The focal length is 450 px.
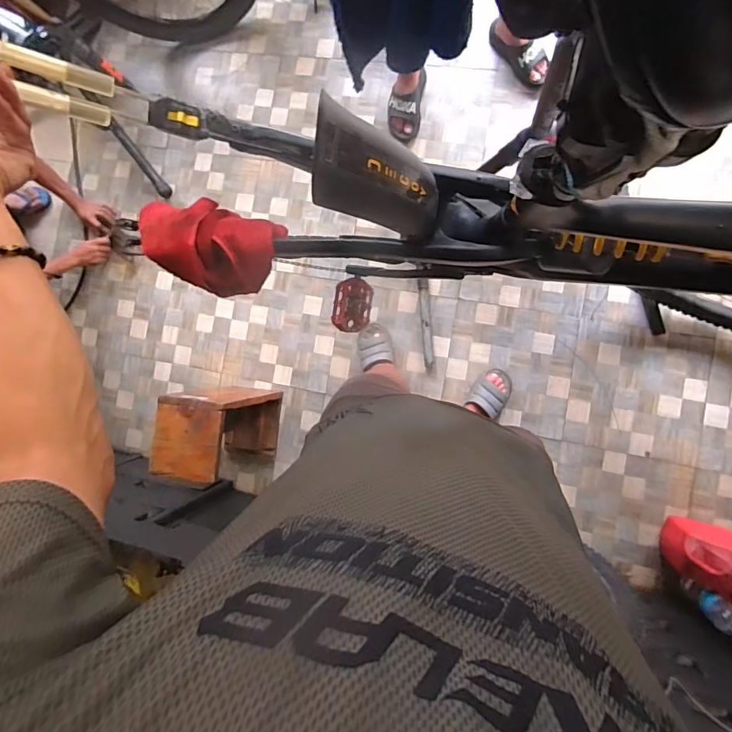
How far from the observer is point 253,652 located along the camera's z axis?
0.718ft

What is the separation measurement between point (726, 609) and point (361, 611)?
143.4cm

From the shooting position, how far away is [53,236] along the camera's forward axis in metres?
1.925

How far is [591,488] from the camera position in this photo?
4.702ft

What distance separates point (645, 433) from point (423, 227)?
4.049 ft

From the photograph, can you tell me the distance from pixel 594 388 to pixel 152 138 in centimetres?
190.1

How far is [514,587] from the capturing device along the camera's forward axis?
28.2 cm

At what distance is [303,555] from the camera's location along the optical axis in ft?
0.886

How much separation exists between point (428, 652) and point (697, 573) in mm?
1349

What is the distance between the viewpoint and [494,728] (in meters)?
0.209

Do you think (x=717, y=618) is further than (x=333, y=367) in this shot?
No

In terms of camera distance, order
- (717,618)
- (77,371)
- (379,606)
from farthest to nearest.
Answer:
(717,618) → (77,371) → (379,606)

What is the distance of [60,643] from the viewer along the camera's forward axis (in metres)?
0.252

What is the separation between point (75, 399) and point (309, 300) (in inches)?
50.47

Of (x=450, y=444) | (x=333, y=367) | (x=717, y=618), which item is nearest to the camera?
(x=450, y=444)

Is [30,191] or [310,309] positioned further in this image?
[30,191]

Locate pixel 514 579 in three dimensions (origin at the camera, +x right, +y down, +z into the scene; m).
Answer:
(0.095, 0.132, 0.290)

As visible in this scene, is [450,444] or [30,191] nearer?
[450,444]

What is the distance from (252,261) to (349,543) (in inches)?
17.33

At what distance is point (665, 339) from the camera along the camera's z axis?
1.351 meters

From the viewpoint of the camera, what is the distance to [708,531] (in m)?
1.264

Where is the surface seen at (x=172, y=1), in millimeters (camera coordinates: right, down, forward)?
(-752, -1426, 1686)

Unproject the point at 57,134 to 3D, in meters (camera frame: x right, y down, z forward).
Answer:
(-1.222, -0.930, 1.813)
